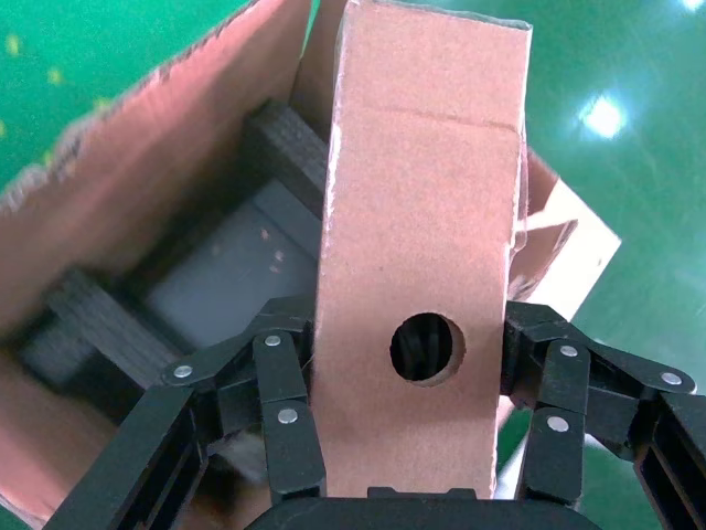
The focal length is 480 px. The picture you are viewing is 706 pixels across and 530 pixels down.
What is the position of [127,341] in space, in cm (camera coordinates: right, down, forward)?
(-19.9, 6.8, 43.0)

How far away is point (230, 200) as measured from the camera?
58.4cm

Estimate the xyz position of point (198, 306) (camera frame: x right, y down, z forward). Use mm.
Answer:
(-178, 48, 558)

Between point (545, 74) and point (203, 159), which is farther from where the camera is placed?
point (545, 74)

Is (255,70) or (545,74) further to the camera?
(545,74)

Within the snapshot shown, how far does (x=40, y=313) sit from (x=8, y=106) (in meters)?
0.24

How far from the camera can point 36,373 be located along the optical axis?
42.6 centimetres

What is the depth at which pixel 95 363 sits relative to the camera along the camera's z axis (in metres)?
0.44

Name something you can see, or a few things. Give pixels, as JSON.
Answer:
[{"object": "box", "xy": [424, 199]}]

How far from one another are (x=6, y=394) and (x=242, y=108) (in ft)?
1.04

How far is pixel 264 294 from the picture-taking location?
1.891ft

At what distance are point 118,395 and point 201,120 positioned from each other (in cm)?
27.4

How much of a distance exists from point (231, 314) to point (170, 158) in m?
0.20

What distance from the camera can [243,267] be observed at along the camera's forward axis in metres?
0.57

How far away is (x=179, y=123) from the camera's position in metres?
0.39

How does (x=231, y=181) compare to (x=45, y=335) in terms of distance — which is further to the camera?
(x=231, y=181)

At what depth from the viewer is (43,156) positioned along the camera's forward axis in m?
0.52

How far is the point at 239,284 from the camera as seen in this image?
0.57m
